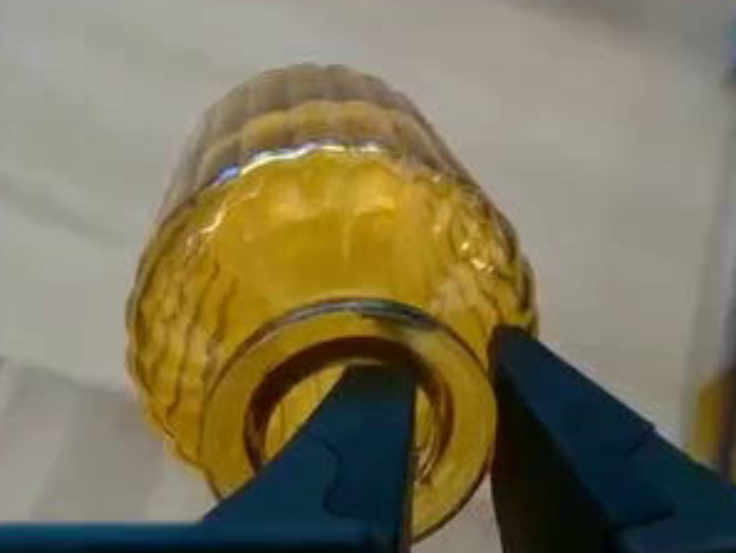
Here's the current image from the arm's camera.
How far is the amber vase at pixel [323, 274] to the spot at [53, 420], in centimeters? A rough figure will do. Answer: 36 centimeters.
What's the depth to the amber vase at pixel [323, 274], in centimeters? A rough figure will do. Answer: 10 centimeters.
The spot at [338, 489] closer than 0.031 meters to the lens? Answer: No.
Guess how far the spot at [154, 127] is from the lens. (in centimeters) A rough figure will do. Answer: 30 centimeters.
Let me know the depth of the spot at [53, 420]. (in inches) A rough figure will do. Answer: 16 inches.
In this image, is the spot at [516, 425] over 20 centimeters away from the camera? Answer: No.
